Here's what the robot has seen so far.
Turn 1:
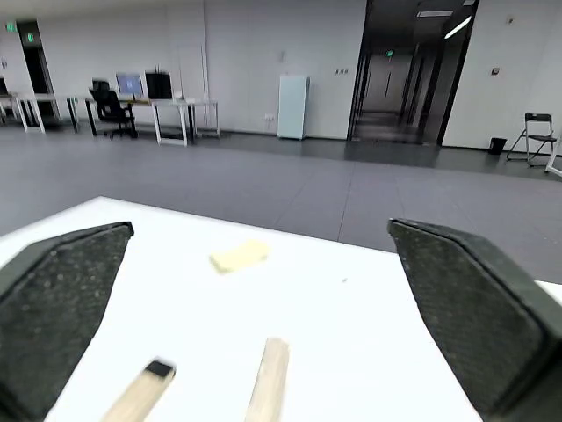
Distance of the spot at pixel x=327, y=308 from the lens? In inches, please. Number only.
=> 13.5
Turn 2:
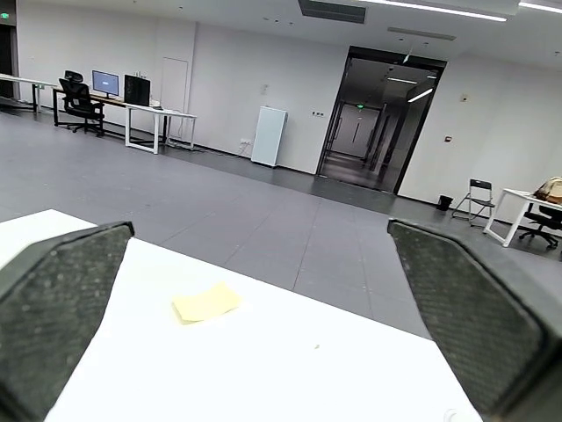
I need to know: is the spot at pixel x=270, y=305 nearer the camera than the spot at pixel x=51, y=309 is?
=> No
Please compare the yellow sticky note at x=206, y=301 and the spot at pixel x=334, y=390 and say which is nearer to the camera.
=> spot at pixel x=334, y=390
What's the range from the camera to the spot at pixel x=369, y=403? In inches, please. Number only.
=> 11.2
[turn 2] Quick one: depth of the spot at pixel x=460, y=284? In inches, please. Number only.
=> 2.5
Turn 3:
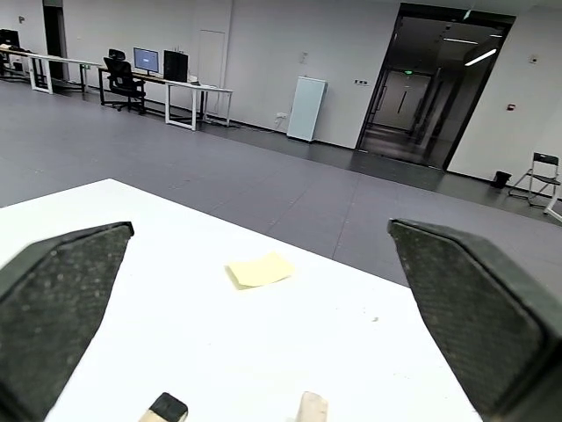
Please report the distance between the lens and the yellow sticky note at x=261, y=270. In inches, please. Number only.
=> 16.5
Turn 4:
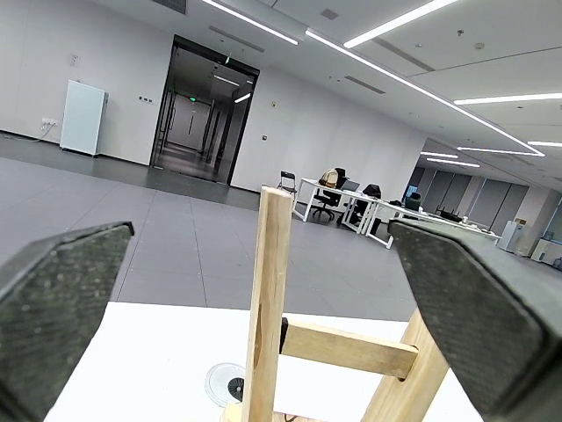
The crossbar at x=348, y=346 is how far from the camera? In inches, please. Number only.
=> 8.5
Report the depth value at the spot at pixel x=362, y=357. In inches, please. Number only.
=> 8.4
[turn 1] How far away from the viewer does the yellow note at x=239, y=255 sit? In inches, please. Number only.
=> 18.0
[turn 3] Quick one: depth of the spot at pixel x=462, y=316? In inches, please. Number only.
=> 2.7
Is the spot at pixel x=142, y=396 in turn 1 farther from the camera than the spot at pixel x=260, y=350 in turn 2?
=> No
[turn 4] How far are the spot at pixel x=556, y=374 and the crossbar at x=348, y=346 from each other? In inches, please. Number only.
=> 7.1
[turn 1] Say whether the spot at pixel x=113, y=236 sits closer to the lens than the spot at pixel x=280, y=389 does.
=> Yes
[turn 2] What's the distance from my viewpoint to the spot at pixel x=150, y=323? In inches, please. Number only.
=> 12.8
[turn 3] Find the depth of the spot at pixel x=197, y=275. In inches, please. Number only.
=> 15.2
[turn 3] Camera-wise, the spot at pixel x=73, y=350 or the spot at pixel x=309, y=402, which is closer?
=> spot at pixel x=73, y=350
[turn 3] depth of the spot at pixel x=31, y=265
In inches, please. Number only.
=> 2.4
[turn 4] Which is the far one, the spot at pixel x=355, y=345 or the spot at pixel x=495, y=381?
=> spot at pixel x=355, y=345
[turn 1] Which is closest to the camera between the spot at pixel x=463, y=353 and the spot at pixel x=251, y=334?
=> spot at pixel x=463, y=353
